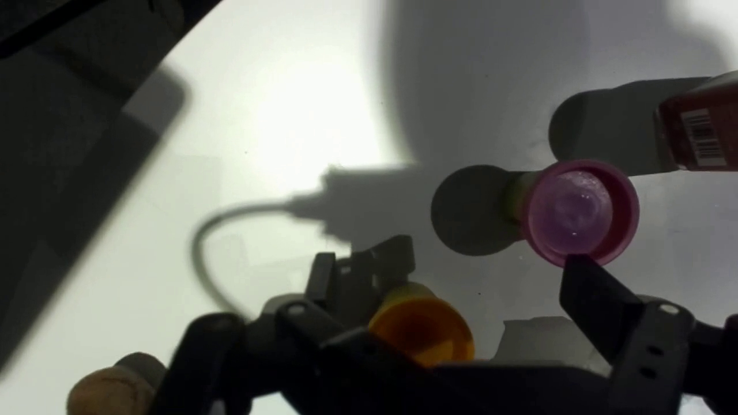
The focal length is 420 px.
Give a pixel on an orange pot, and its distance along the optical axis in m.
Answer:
(424,328), 0.194 m

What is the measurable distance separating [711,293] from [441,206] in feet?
0.554

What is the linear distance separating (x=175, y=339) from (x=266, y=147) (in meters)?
0.126

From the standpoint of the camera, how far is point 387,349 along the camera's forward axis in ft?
0.302

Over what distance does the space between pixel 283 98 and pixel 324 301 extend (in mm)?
146

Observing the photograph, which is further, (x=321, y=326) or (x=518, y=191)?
(x=518, y=191)

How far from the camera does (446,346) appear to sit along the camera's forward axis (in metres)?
0.194

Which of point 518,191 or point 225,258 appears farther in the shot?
point 225,258

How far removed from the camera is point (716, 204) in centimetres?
24.4

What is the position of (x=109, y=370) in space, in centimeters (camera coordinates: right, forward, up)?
(-13.6, 21.9, -8.4)

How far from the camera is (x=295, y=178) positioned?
0.241 metres

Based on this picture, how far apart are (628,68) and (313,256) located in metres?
0.207

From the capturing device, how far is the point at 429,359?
19.4cm

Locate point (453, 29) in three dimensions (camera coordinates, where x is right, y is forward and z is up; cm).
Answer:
(4.5, 23.3, 9.9)

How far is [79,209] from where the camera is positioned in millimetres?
242

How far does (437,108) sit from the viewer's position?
23.7cm

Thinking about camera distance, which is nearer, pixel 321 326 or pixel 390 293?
pixel 321 326

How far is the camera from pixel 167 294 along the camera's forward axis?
0.813 feet
